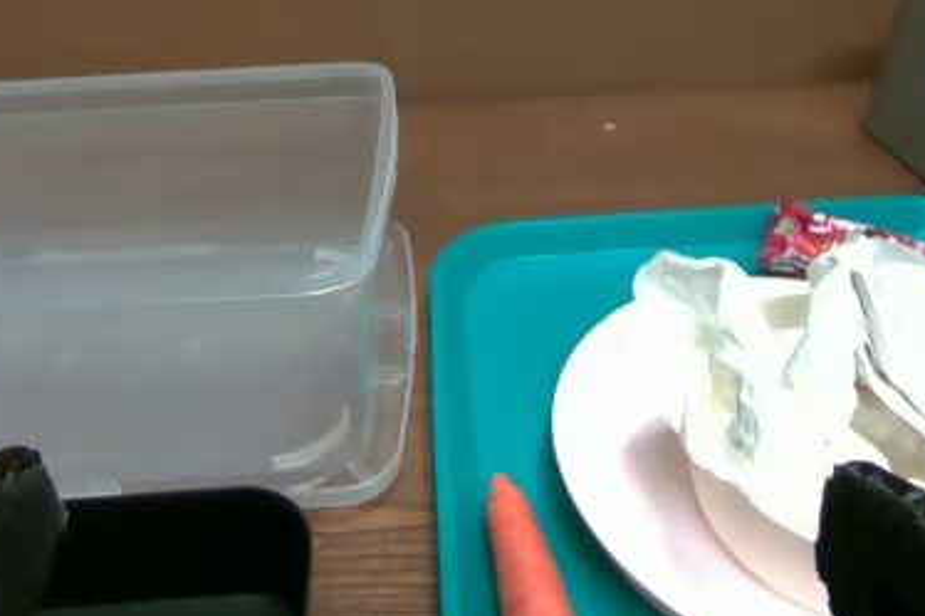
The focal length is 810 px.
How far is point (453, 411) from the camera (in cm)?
32.1
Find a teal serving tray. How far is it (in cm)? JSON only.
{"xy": [532, 275], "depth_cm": 40.7}
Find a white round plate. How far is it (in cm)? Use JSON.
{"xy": [617, 444], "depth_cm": 30.0}
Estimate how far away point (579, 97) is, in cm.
60.8
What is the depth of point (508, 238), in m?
0.419
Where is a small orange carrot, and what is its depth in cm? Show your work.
Pixel: (532, 599)
Edge pixels: (494, 568), (553, 560)
Apparent size = √((553 - 494)² + (568 - 560)²) = 60 px
Actual size ≈ 1.8 cm
Distance from the camera = focal length × actual size / apparent size = 810 × 1.8 / 60 = 24.3 cm
